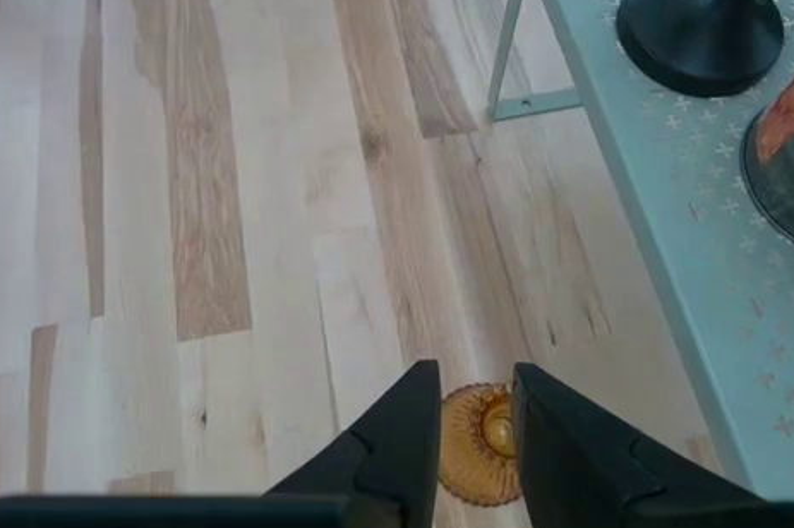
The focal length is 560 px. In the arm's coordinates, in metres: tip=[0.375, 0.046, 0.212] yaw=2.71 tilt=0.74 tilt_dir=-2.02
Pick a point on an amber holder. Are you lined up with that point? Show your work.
Amber holder: pixel (481, 441)
Spot straight below the gripper: (436, 467)
Error right in the image ≈ 0.017 m
Error up in the image ≈ 0.006 m
Image right, in the arm's axes = (cos(yaw), sin(yaw)) = (cos(2.71), sin(2.71)) = (-0.908, 0.418)
Image up, in the arm's axes = (-sin(yaw), cos(yaw)) = (-0.418, -0.908)
Move = error right · image right + error up · image up = 0.017 · (-0.908, 0.418) + 0.006 · (-0.418, -0.908) = (-0.018, 0.002) m
Goal = tip + move = (0.375, 0.046) + (-0.018, 0.002) = (0.357, 0.048) m
Distance to move = √((-0.018)² + 0.002²) = 0.018 m
Lined up (within 0.02 m)? 0.018 < 0.02, so yes
